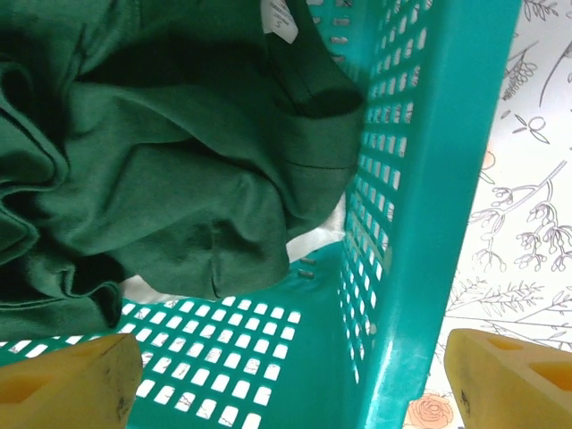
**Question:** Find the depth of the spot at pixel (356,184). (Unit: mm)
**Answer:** 186

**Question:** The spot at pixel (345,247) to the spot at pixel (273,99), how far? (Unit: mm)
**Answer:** 92

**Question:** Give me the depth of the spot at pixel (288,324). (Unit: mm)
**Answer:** 206

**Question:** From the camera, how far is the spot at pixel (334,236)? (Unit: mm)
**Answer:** 209

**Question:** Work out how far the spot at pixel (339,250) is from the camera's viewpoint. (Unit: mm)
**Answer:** 217

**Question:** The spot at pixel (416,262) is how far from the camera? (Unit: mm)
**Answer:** 99

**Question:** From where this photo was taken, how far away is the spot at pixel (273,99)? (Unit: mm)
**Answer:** 193

